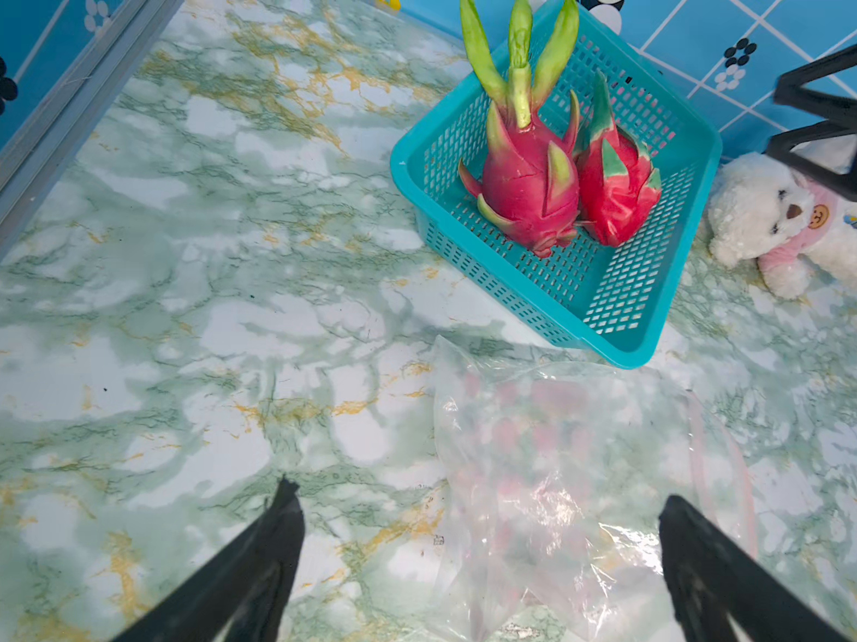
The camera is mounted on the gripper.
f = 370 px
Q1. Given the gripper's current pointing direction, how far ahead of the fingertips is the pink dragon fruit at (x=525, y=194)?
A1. Approx. 293 millimeters.

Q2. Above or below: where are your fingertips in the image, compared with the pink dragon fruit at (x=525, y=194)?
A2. Below.

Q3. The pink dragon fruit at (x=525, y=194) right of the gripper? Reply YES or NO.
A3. YES.

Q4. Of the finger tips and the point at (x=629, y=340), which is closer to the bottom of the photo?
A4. The finger tips.

